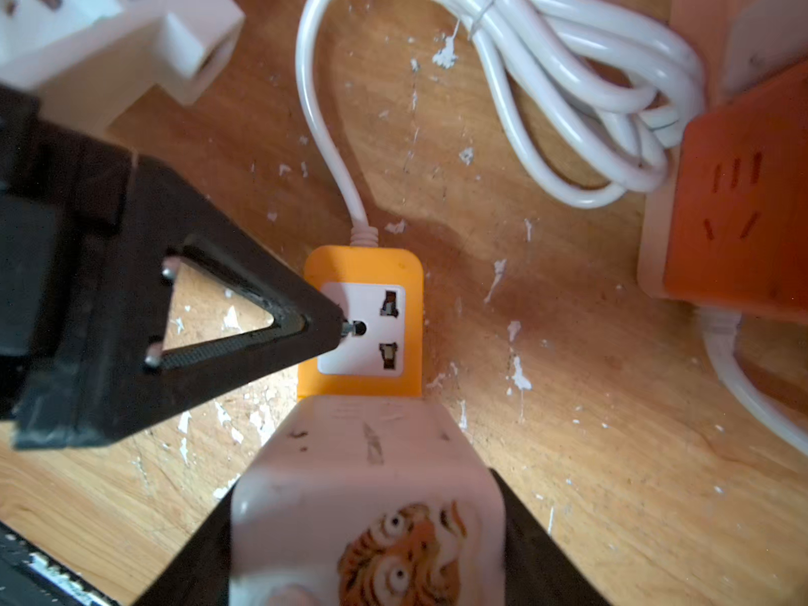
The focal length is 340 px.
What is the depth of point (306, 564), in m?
0.06
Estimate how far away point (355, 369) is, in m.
0.13
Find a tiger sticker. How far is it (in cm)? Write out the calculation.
Position in the image: (409, 562)
Edges: (343, 553), (475, 553)
Apparent span = 475 − 343 = 132 px
Physical span ≈ 2.6 cm
Distance = focal length × physical span / apparent span = 340 × 2.6 / 132 = 6.7 cm
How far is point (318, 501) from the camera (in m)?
0.07
